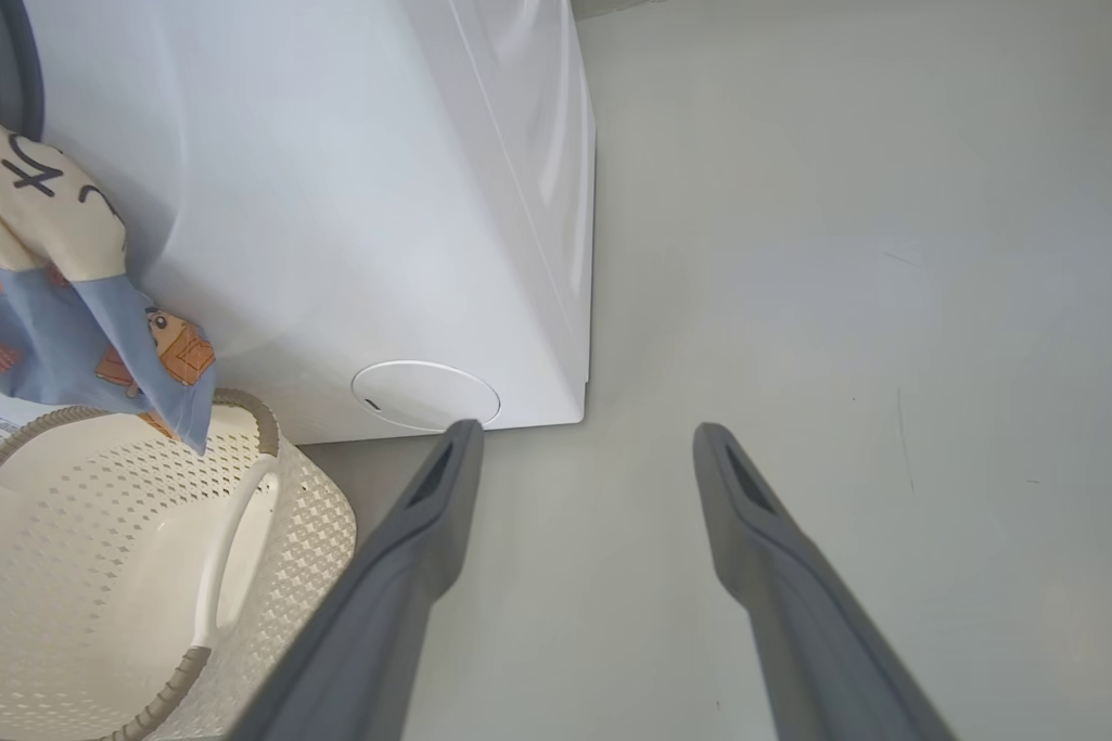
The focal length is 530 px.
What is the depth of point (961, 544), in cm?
32.9
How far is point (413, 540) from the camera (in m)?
0.069
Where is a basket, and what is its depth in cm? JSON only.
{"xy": [94, 567], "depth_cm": 45.3}
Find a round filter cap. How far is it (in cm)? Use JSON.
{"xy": [424, 393], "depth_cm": 38.1}
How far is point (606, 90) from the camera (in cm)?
69.9
